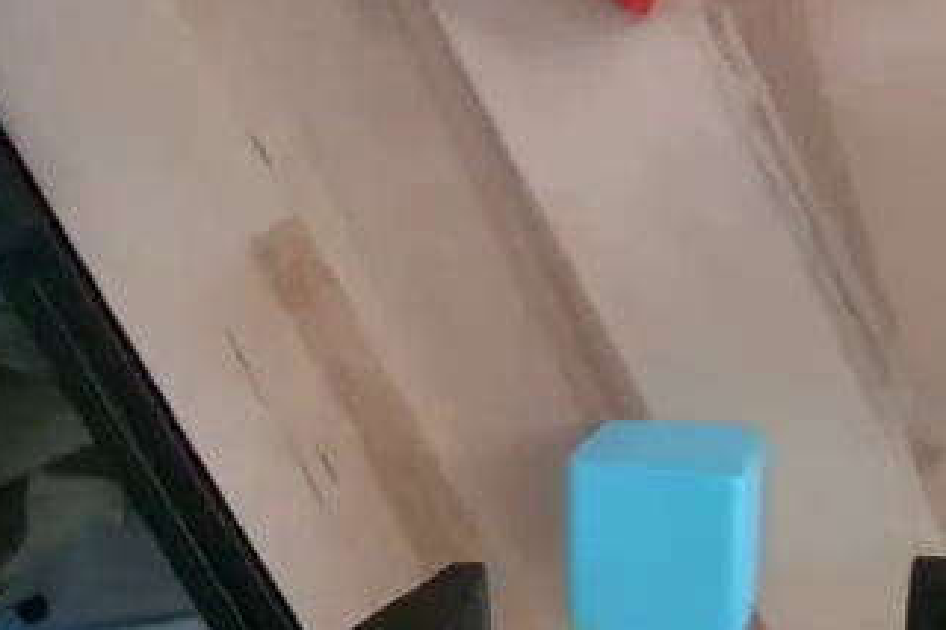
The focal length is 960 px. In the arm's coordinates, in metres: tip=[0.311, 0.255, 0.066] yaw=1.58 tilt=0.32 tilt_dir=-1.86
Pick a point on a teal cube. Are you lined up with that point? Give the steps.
Teal cube: at (663, 527)
Going straight down, the gripper lands at: (780, 464)
Error right in the image ≈ -0.015 m
Error up in the image ≈ -0.007 m
Image right, in the arm's axes = (cos(yaw), sin(yaw)) = (cos(1.58), sin(1.58)) = (-0.009, 1.000)
Image up, in the arm's axes = (-sin(yaw), cos(yaw)) = (-1.000, -0.009)
Move = error right × image right + error up × image up = -0.015 × (-0.009, 1.000) + (-0.007) × (-1.000, -0.009) = (0.007, -0.015) m
New position = tip + move = (0.311, 0.255) + (0.007, -0.015) = (0.318, 0.240) m
Distance to move = √(0.007² + (-0.015)²) = 0.017 m
Lined up (within 0.02 m)? 0.017 < 0.02, so yes
